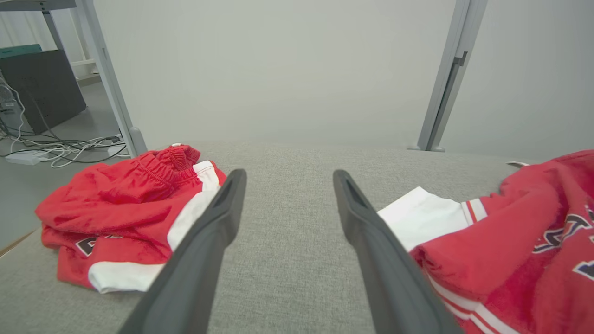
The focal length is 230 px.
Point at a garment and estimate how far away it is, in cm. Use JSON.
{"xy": [118, 217], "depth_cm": 19.9}
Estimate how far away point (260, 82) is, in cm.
65.5
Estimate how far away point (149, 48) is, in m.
0.66
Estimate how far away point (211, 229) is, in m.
0.07
